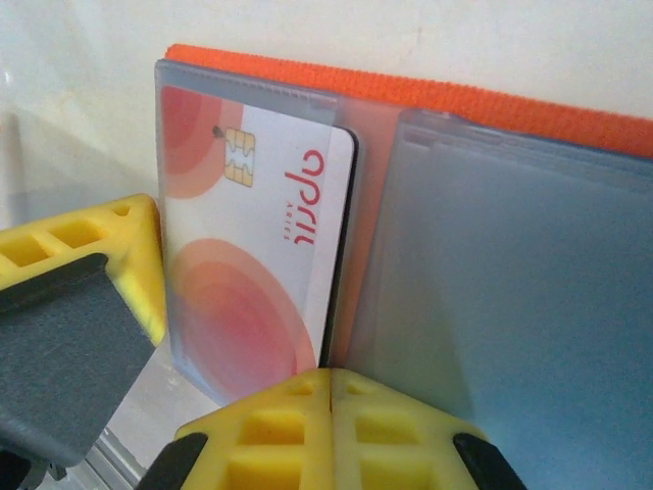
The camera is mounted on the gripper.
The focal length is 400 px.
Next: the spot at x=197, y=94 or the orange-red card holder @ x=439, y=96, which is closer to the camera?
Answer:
The orange-red card holder @ x=439, y=96
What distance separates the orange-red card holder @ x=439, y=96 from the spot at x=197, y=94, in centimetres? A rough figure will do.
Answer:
5 centimetres
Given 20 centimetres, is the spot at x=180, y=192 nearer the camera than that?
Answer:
Yes
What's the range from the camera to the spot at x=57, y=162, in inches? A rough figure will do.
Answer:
6 inches
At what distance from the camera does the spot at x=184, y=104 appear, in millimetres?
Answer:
89 millimetres
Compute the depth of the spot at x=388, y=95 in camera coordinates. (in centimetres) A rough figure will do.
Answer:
7 centimetres
